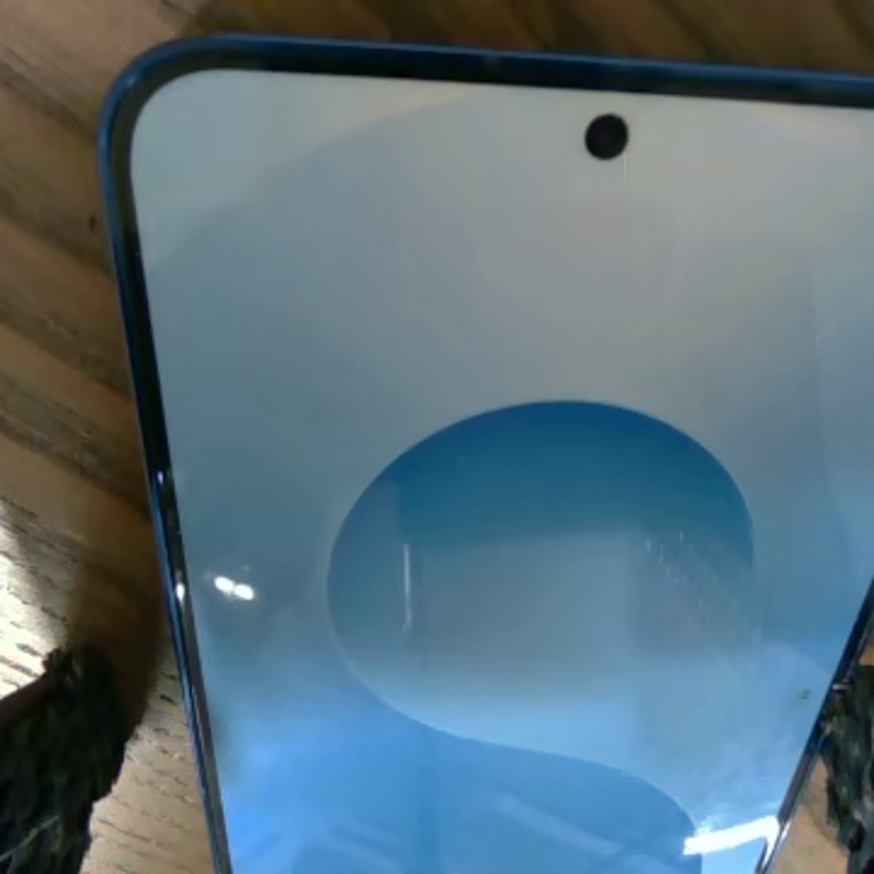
Prompt: Tell me how far into the scene the phone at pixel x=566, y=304 sits, measured from the camera. Answer in a sentence.
Response: The picture puts the phone at a depth of 7.3 cm.

Prompt: the move, not forward, that aims the claw at the phone? Answer in a sentence.
Response: The lateral and vertical move bringing the gripper in line with the phone is 1.0 cm to the right and 5.1 cm up.

